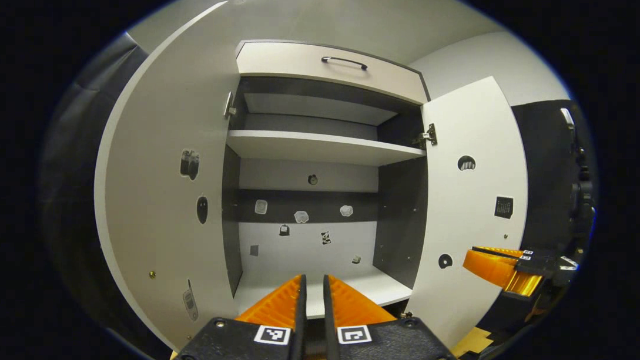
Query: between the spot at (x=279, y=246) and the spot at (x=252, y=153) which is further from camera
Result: spot at (x=279, y=246)
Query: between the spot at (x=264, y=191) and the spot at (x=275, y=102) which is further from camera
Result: spot at (x=264, y=191)
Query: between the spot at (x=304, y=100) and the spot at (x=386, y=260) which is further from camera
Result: spot at (x=386, y=260)
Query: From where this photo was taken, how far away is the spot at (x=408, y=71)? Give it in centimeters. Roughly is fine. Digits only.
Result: 43
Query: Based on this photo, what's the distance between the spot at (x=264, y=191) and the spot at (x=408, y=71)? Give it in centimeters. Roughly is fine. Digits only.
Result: 62
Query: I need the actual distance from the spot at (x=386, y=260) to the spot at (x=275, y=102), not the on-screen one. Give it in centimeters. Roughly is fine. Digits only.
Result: 67
